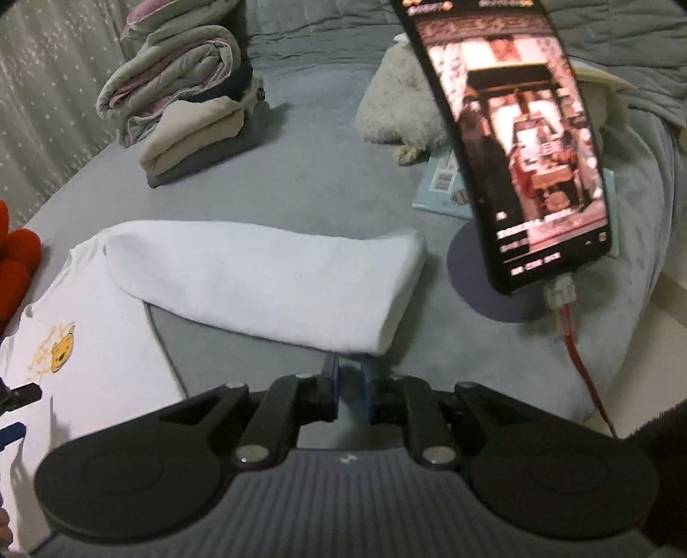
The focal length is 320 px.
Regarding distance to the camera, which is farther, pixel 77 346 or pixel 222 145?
pixel 222 145

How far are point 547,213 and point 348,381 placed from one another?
4.72 inches

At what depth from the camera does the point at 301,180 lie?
0.30 metres

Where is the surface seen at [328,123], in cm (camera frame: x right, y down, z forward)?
(-2.5, -21.0, 37.7)

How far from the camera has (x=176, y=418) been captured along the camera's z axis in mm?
68

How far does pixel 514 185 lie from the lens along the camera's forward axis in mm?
113

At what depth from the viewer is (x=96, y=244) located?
347 millimetres

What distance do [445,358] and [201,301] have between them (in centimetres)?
16.9

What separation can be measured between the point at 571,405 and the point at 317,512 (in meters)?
0.14

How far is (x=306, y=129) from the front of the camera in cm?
38.0

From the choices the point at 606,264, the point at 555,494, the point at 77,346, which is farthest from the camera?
the point at 77,346

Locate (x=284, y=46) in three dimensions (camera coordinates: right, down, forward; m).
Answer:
(-0.178, -0.675, 0.708)

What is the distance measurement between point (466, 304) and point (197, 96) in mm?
478

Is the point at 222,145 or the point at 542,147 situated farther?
the point at 222,145

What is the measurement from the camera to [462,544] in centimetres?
3.3

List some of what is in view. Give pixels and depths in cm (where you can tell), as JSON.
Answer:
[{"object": "sleeve", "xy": [266, 279]}, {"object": "lit phone", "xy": [515, 142], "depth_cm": 10.7}, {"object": "pale star-patterned curtain", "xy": [47, 86]}]

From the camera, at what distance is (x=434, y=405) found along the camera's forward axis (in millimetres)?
78

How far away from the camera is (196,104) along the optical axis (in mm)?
368
